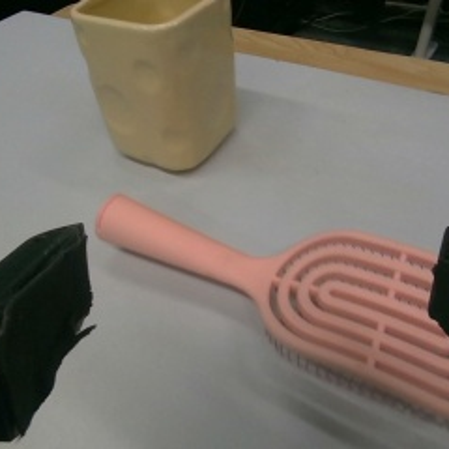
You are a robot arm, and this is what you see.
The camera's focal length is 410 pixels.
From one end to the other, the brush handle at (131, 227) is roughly 9.4 cm.
